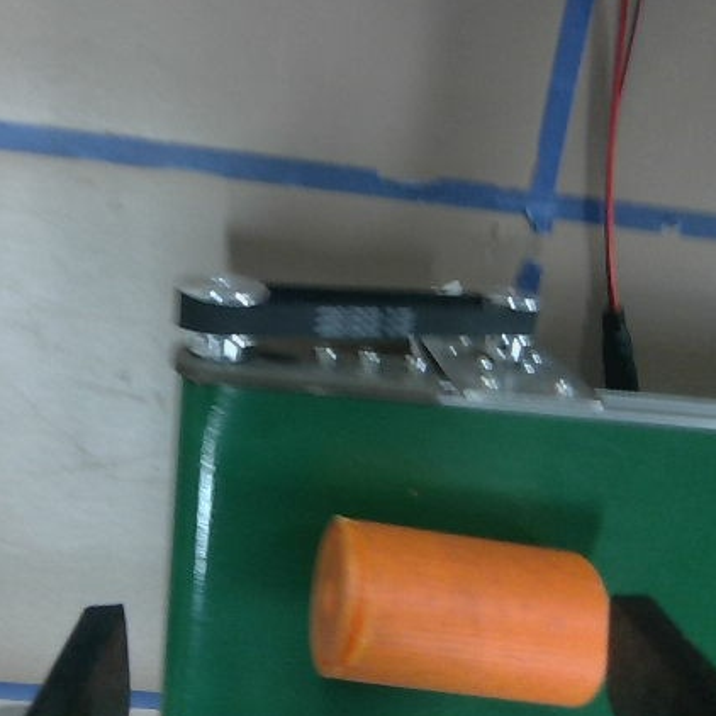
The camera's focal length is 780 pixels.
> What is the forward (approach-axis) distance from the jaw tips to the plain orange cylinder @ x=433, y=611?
Still 8.1 centimetres.
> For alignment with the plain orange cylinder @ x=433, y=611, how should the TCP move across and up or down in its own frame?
Go 2.9 centimetres right and 3.7 centimetres down.
